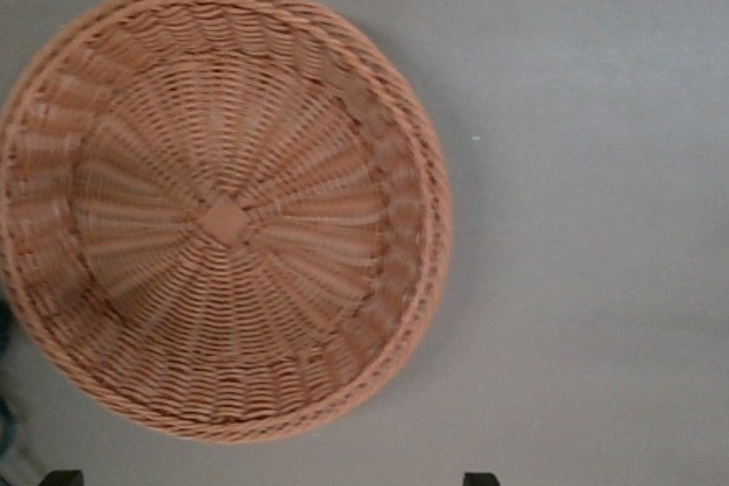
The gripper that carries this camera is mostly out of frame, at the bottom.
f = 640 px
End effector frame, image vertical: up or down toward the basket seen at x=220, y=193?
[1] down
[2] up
[2] up
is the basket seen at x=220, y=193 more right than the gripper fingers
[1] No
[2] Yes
[1] No
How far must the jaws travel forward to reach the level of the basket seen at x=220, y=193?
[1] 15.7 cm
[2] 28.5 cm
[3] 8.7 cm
[2] 28.5 cm
